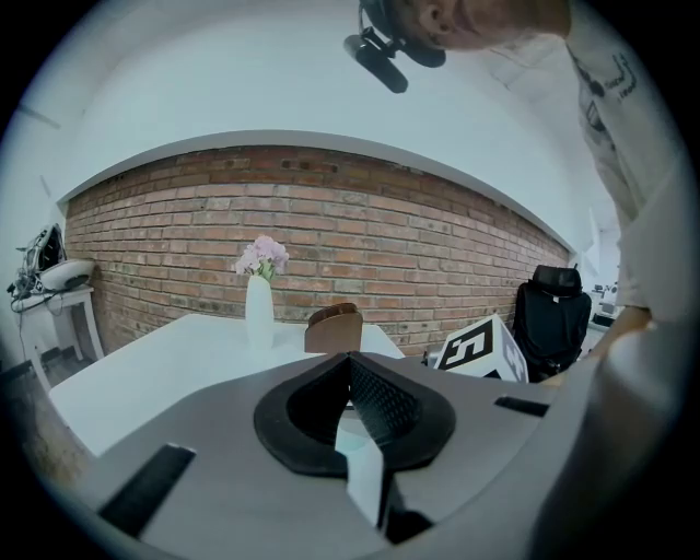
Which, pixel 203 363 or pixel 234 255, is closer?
pixel 203 363

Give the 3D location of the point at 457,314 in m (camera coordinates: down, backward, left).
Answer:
(0.201, -0.751, -0.572)

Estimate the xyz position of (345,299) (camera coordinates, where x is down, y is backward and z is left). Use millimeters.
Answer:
(91, -642, 10)

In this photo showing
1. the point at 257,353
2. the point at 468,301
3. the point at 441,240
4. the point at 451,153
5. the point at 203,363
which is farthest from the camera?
the point at 468,301

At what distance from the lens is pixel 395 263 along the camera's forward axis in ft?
2.181

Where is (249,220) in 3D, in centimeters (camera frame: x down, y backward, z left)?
(-21.1, -55.4, 37.0)

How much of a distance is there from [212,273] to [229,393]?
2.253 feet

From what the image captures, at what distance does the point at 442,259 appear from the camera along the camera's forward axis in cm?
70.4

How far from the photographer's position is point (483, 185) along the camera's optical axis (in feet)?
1.906

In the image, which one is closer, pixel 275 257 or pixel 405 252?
pixel 275 257

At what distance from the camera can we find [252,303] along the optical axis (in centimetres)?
38.2

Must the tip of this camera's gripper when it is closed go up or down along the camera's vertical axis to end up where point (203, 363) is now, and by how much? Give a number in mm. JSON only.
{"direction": "down", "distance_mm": 156}

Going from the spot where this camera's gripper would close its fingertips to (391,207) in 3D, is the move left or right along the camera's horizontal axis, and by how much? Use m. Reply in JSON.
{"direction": "right", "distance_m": 0.172}

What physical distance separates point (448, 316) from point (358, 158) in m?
0.849

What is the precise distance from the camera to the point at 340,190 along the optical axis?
602 millimetres

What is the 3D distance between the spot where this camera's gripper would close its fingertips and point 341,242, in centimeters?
54.5

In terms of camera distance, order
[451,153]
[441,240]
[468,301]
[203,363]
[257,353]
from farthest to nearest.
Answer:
[468,301] → [441,240] → [451,153] → [257,353] → [203,363]

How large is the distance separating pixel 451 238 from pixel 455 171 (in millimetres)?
308

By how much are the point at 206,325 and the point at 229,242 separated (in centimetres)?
32.0

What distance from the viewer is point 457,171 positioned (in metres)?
0.538

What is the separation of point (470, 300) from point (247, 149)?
4.199 ft

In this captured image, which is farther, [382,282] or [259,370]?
[382,282]

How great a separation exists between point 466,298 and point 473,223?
0.395 metres

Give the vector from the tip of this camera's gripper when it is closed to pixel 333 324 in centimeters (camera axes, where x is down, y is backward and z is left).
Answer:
(7.4, -31.2, 4.6)

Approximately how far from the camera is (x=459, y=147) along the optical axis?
0.518 meters

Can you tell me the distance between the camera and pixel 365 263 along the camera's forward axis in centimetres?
64.5

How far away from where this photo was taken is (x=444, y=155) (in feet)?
1.675
